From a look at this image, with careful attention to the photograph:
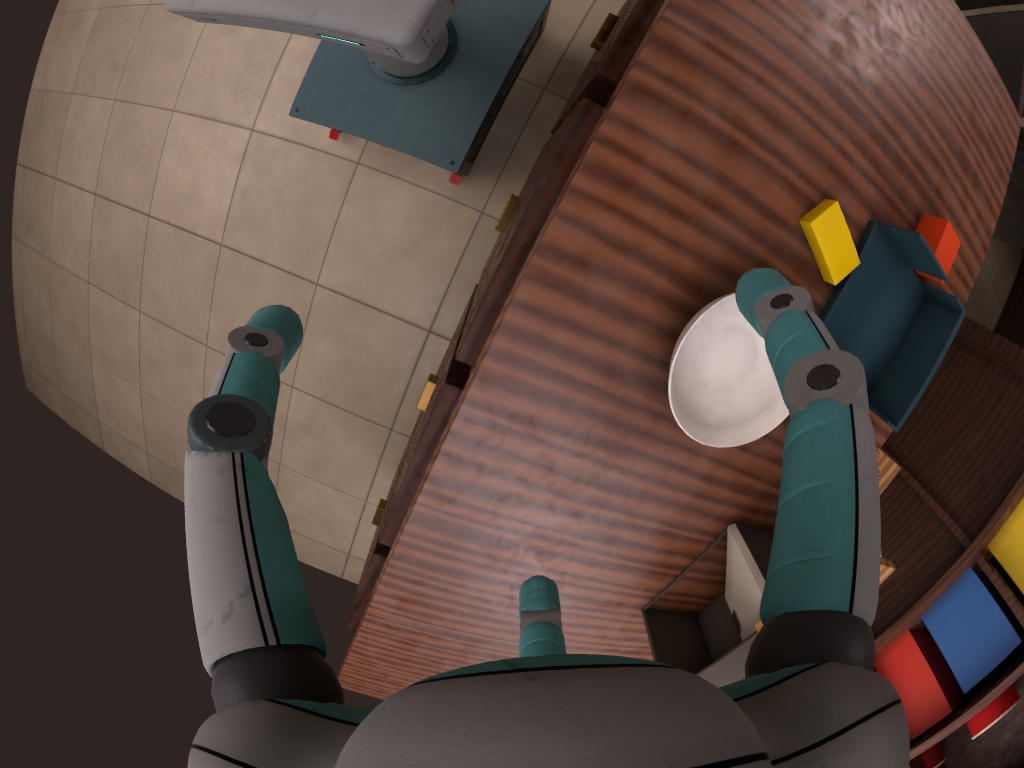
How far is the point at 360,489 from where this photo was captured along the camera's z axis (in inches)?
64.34

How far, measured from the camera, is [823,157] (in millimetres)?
316

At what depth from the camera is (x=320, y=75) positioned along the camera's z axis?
2.331 feet

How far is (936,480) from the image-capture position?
1.003m

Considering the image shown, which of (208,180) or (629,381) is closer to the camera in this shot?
(629,381)

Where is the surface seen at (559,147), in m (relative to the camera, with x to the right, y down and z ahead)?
(0.059, -0.295, 0.458)

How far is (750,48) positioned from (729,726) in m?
0.493

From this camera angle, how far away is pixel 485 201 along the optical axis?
1.141 m

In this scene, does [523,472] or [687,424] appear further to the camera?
[523,472]

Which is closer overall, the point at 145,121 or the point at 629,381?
the point at 629,381

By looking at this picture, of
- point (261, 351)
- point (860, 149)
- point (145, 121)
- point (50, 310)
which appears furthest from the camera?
point (50, 310)

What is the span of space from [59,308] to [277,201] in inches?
63.28

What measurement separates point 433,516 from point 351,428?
43.02 inches

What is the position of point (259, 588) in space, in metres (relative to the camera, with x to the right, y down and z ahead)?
(-0.042, 0.034, 0.055)

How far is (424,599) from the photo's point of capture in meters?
0.619

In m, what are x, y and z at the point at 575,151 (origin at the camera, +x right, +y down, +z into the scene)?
(0.079, -0.291, 0.460)

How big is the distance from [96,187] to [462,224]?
1.672 meters

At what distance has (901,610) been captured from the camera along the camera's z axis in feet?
3.022

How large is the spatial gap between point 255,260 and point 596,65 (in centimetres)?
122.9

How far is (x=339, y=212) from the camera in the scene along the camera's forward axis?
1141mm

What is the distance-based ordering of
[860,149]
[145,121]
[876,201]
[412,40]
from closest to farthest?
[412,40] < [860,149] < [876,201] < [145,121]

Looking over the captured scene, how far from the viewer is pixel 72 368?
1356mm

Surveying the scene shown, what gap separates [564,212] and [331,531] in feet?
6.162
